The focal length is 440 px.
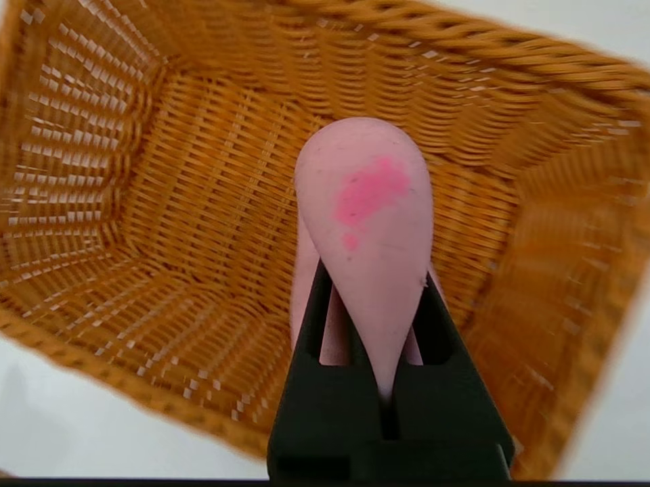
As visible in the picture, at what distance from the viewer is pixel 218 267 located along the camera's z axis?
0.30 meters

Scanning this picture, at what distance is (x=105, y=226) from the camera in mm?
300

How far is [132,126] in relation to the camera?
29.8 centimetres

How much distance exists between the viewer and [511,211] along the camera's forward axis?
263mm

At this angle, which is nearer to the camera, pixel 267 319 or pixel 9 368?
pixel 267 319

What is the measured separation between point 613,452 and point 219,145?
0.31m

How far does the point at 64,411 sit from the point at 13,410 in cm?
5.2

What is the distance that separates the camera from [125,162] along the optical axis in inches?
11.84

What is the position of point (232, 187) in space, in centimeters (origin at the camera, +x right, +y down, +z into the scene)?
(-6.3, -3.8, 29.6)

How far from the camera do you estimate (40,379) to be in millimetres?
352

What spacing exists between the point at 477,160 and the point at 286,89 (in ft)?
0.40

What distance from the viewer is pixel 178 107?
0.30m

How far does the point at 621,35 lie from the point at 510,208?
11.9cm

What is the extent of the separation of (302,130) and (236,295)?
0.12 m

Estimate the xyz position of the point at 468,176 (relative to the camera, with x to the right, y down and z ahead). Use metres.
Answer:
(0.088, -0.041, 0.269)

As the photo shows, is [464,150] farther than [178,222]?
No

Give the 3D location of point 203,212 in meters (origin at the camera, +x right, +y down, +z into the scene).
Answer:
(-0.083, -0.021, 0.299)

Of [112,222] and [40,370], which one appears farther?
[40,370]

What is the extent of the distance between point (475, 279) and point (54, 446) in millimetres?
351

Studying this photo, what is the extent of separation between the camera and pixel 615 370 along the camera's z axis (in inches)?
10.09

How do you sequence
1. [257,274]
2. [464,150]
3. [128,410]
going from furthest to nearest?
[128,410], [257,274], [464,150]

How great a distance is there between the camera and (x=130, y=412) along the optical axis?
0.33 metres

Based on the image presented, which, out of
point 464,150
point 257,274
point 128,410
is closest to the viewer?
point 464,150
